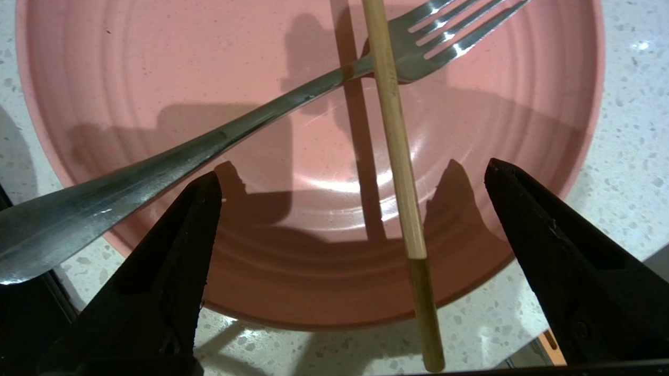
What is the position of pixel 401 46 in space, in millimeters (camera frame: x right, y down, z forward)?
(26, -56, 136)

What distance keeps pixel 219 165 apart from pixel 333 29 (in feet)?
0.238

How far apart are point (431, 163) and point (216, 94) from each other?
0.302 ft

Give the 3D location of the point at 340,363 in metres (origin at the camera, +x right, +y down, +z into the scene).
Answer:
(0.002, 0.072, 0.141)

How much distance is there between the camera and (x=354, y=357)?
0.141 m

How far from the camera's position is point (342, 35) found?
0.143m

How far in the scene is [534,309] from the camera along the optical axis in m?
0.143

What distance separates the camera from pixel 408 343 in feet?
0.467

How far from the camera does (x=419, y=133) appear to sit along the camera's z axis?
0.471ft

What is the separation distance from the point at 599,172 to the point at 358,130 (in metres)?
0.102

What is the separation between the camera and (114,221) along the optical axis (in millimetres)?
110

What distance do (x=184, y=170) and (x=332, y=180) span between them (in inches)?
2.19

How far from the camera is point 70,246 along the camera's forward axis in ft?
0.360

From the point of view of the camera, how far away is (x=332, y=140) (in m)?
0.142
